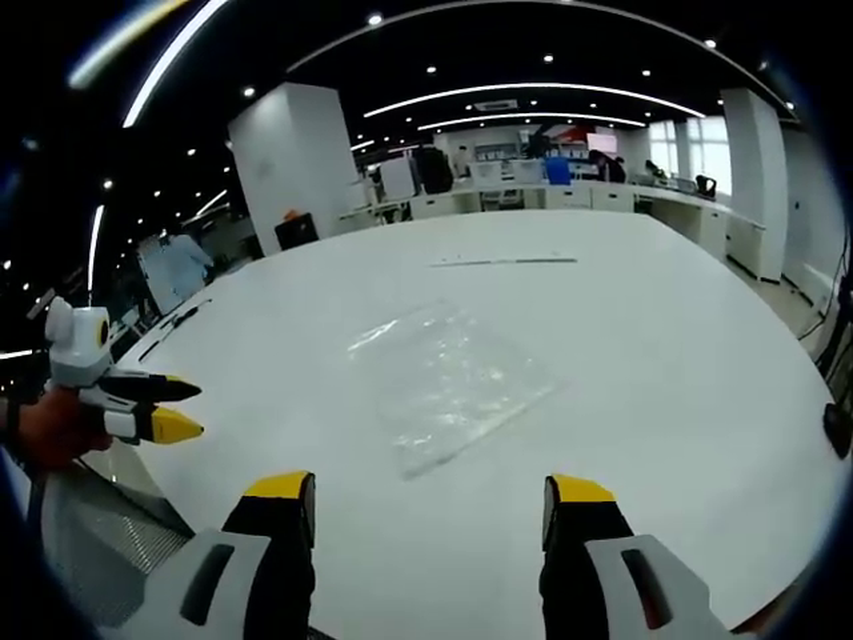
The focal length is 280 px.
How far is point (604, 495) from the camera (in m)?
0.072
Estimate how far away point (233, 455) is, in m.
0.226
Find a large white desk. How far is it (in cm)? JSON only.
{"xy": [667, 334], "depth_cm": 21.8}
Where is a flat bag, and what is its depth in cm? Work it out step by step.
Location: (451, 383)
Edges: (377, 411), (520, 348)
Size in the image = sqrt((520 - 377)**2 + (411 - 348)**2) = 156 px
Real size ~ 15.0 cm
Distance from the camera = focal length * real size / size in the image = 280 * 15.0 / 156 = 26.9 cm
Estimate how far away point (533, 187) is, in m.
1.725
